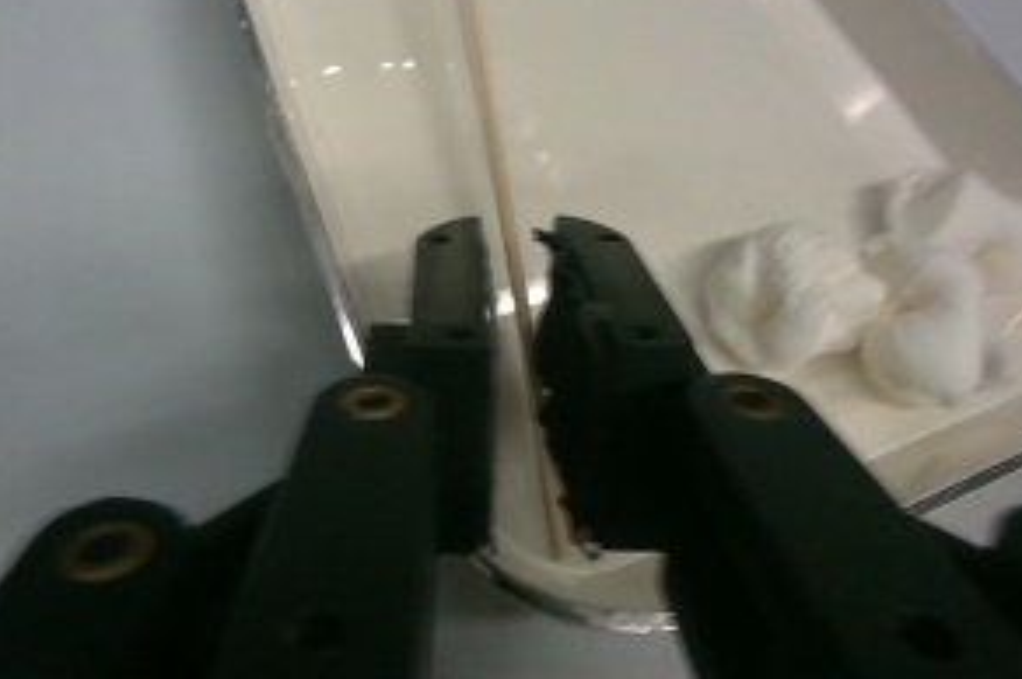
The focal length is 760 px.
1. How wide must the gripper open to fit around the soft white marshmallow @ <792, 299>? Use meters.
0.028 meters
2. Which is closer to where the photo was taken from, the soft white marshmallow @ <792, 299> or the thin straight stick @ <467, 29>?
the soft white marshmallow
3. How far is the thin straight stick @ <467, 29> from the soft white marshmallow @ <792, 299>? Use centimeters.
8.1 centimeters
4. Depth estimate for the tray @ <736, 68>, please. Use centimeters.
16.7 centimeters
